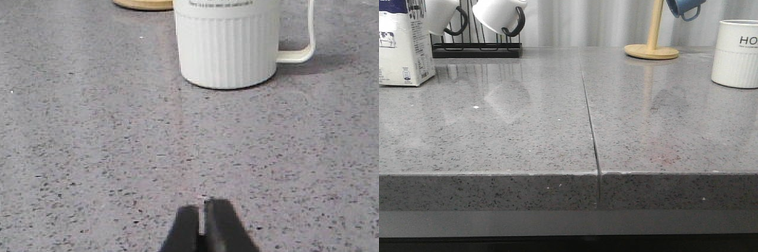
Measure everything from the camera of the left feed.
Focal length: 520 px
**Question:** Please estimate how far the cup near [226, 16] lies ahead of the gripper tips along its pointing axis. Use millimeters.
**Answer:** 260 mm.

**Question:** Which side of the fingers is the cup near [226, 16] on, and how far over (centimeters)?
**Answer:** Approximately 1.6 cm to the right.

